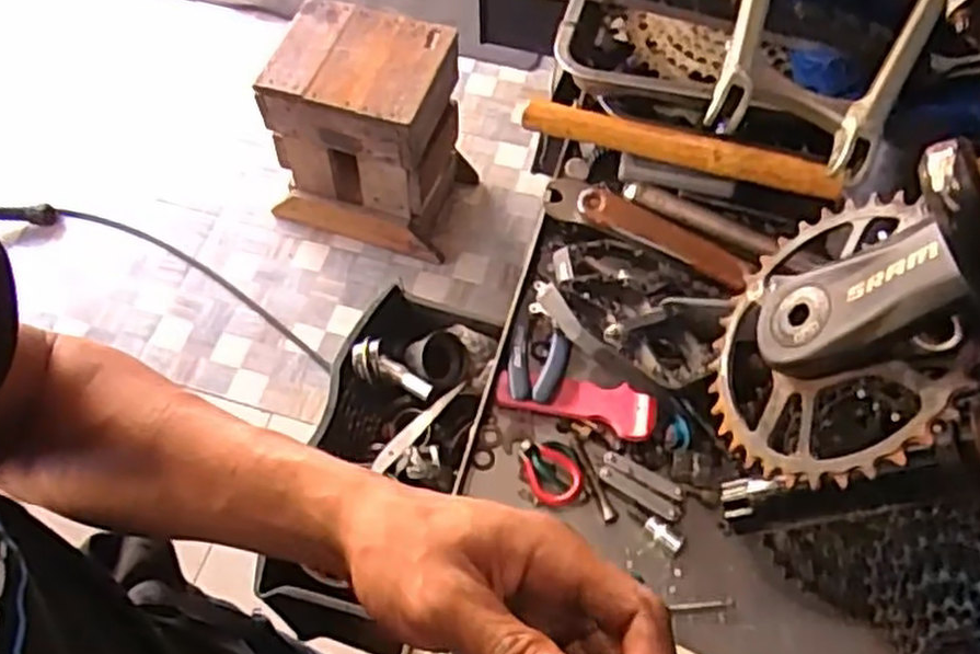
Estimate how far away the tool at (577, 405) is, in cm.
62.6
